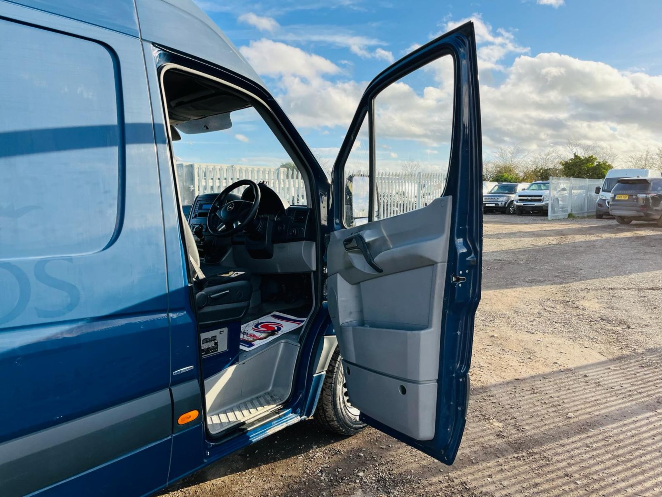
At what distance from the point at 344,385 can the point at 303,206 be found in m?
1.19

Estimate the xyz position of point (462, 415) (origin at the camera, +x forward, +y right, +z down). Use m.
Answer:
(1.94, 0.56, 0.71)

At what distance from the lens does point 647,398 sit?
350 cm

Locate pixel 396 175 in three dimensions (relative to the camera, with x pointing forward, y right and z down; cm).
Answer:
(243, 35, -39)

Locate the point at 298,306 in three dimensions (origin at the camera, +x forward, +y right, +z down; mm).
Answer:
(3283, -237, 419)

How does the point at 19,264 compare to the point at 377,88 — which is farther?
the point at 377,88

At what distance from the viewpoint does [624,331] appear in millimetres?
5043

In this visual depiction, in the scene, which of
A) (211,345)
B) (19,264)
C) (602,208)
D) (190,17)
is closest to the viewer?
(19,264)

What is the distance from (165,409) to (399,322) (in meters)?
1.02

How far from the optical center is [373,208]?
245 cm

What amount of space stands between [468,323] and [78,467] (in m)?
1.53

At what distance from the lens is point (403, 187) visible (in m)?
2.54

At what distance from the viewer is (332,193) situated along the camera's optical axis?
2.67m

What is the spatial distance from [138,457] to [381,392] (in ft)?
3.44

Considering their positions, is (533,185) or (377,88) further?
(533,185)

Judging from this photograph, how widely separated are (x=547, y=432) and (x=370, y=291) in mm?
1801

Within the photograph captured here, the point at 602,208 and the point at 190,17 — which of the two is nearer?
the point at 190,17

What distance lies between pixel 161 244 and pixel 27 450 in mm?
764

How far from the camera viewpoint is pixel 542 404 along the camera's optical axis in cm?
339

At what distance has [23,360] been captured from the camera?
4.44 feet

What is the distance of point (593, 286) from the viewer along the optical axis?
717 cm

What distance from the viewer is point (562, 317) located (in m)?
5.61

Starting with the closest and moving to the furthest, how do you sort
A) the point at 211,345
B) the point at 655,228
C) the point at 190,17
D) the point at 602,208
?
1. the point at 190,17
2. the point at 211,345
3. the point at 655,228
4. the point at 602,208
